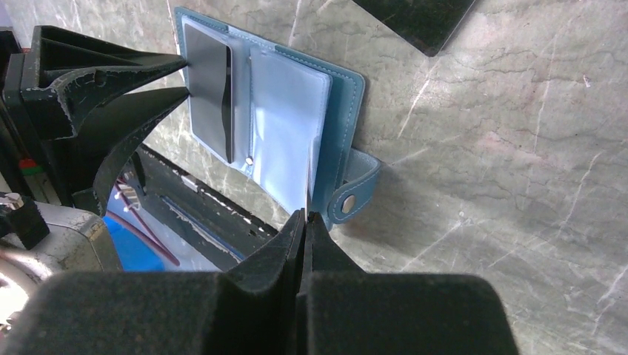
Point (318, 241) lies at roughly 0.10 m from the camera.
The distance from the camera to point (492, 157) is 0.13 m.
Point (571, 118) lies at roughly 0.11 m from the camera.
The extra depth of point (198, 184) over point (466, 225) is 0.18 m.
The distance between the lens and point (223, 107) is 0.22 m.
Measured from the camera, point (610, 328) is 0.13 m away.
